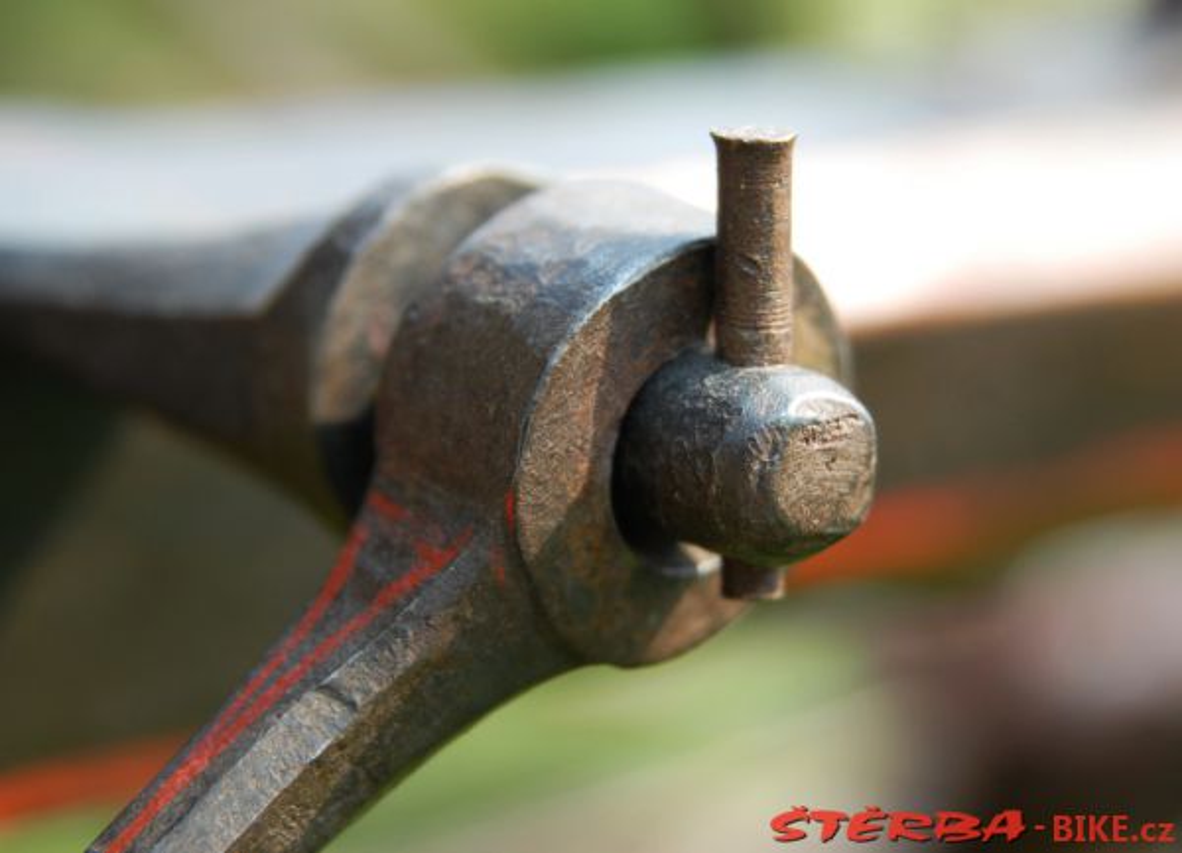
| the metal pin camera depth | 24 cm. |
| the spot at pixel (548, 377) camera range | 24 cm. |
| the spot at pixel (727, 243) distance from viewpoint | 24 cm. |
